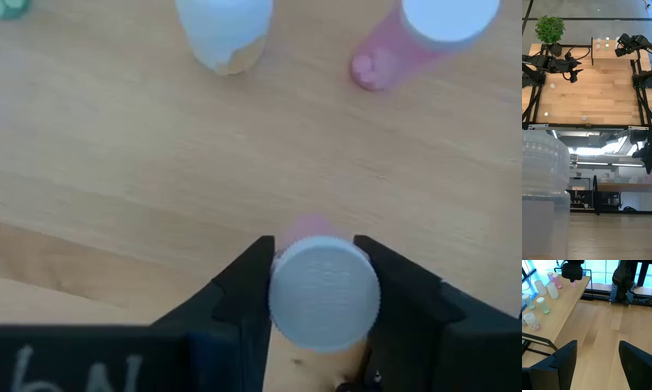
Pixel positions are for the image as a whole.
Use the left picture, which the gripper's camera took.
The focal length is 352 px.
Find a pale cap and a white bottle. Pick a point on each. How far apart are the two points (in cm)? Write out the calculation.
Pale cap: at (323, 293), depth ≈ 7.8 cm
White bottle: at (222, 26), depth ≈ 11.2 cm
Offset across the image ≈ 8.0 cm
Depth offset = 11.2 - 7.8 = 3.4 cm
Straight-line distance = √(offset across the image² + depth offset²) = √(8.0² + 3.4²) = 8.7 cm
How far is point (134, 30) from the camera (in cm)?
15.1
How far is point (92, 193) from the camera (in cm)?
15.3
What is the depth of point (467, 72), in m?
0.170
